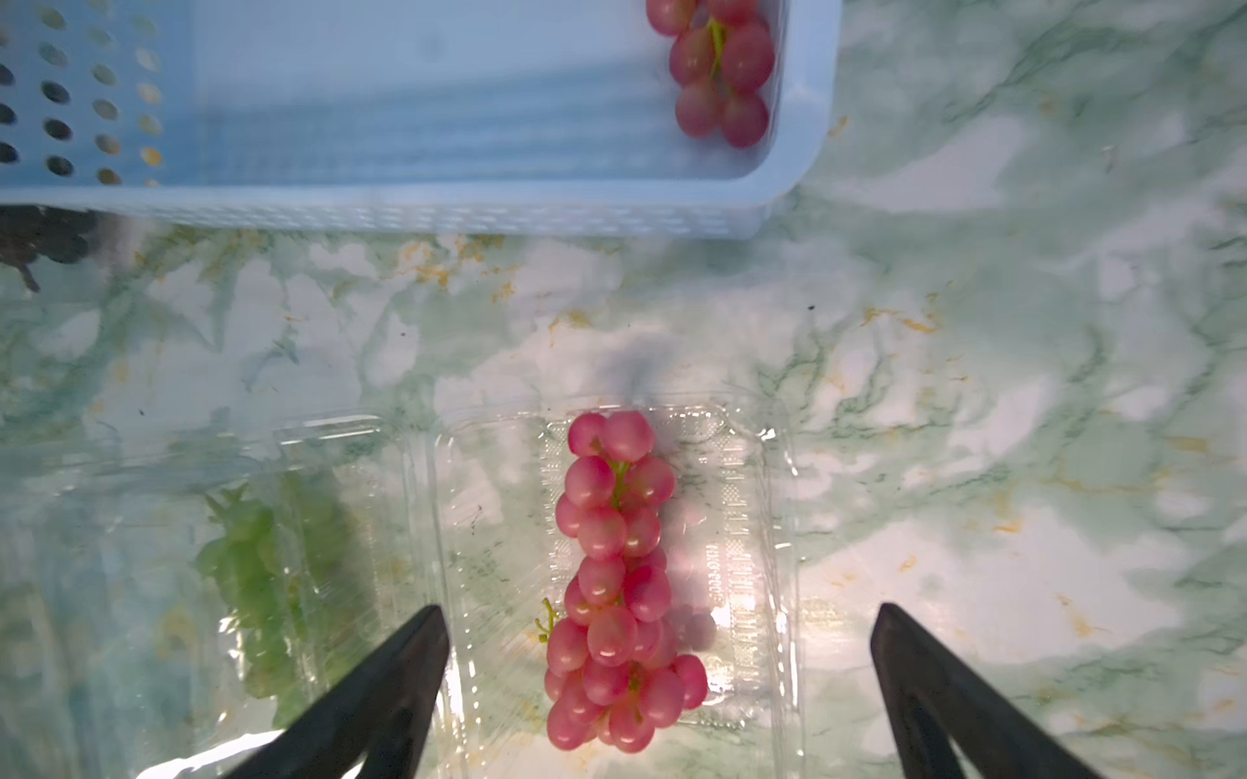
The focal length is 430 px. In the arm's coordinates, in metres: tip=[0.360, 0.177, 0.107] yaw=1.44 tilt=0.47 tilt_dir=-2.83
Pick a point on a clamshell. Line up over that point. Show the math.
Clamshell: at (749, 539)
Going straight down, the gripper lands at: (698, 493)
Error right in the image ≈ 0.022 m
Error up in the image ≈ -0.018 m
Image right, in the arm's axes = (cos(yaw), sin(yaw)) = (cos(1.44), sin(1.44)) = (0.130, 0.991)
Image up, in the arm's axes = (-sin(yaw), cos(yaw)) = (-0.991, 0.130)
Move = error right × image right + error up × image up = 0.022 × (0.130, 0.991) + (-0.018) × (-0.991, 0.130) = (0.021, 0.019) m
Goal = tip + move = (0.360, 0.177) + (0.021, 0.019) = (0.381, 0.196) m
Distance to move = √(0.021² + 0.019²) = 0.028 m
Lined up to begin with (within 0.02 m)? 0.028 ≥ 0.02, so no
